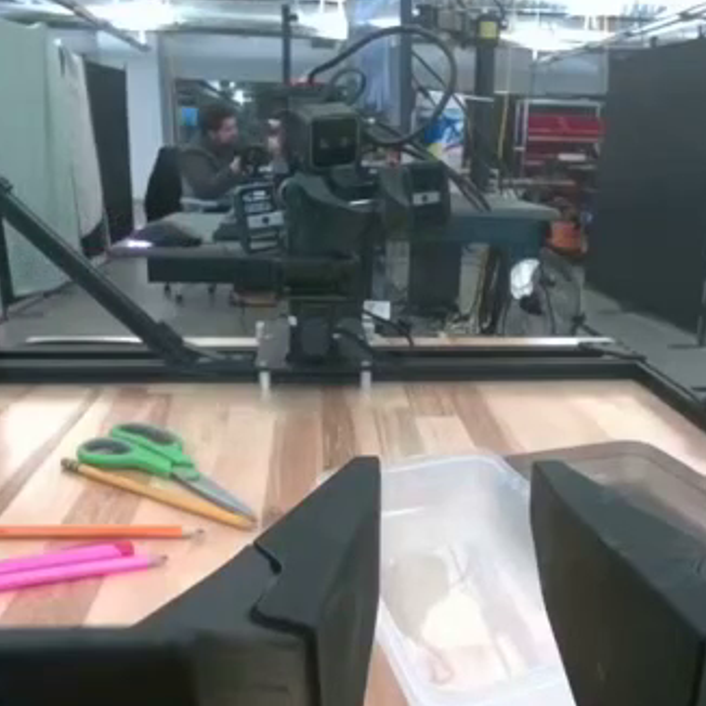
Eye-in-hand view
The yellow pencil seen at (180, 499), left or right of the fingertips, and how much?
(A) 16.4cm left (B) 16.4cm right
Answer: A
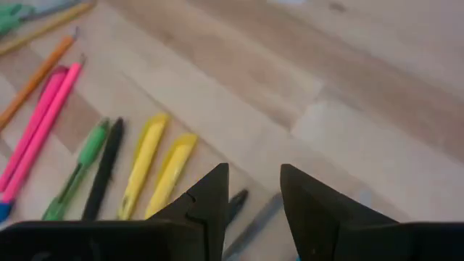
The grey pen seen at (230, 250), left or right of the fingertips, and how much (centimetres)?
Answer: 1.2cm left
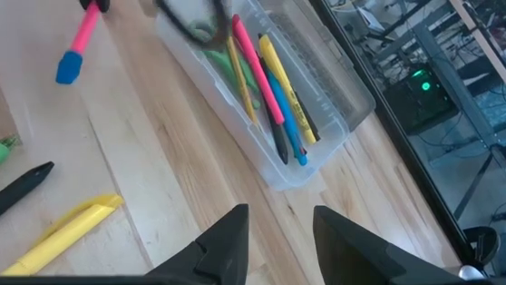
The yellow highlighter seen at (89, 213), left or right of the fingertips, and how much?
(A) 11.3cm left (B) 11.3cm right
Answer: A
